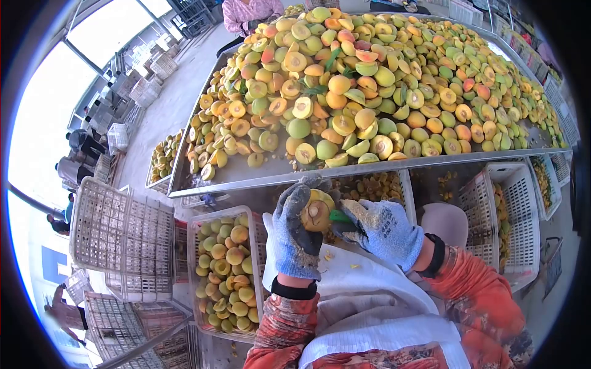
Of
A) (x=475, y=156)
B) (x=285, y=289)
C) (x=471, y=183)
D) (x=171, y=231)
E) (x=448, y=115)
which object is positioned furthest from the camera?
(x=171, y=231)

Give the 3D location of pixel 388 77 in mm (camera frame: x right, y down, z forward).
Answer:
(266, -328, 437)

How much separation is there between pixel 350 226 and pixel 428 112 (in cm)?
47.2

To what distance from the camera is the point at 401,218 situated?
23.5 cm

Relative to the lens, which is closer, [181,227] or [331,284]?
[331,284]

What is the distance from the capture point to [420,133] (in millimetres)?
449

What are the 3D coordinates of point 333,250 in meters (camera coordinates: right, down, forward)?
(0.091, 0.157, 0.462)

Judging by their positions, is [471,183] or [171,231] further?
[171,231]

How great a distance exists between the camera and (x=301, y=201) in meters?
0.25

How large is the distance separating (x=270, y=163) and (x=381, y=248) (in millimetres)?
440

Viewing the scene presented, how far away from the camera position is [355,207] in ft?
0.81

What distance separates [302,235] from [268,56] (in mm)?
561

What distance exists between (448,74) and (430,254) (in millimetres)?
720

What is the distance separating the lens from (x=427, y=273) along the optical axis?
0.669ft

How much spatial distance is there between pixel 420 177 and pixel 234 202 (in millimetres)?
905

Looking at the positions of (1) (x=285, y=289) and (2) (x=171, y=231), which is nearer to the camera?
(1) (x=285, y=289)

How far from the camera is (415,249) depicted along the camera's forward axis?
0.697 ft

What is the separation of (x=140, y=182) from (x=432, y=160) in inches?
103.45

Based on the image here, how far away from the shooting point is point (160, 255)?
67.8 cm

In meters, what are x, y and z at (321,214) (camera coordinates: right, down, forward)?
(0.035, 0.037, 0.277)

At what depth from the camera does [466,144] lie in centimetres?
38.3

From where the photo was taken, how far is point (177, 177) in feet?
2.40

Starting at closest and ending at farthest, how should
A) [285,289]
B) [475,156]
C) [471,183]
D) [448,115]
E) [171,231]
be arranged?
1. [285,289]
2. [475,156]
3. [448,115]
4. [471,183]
5. [171,231]
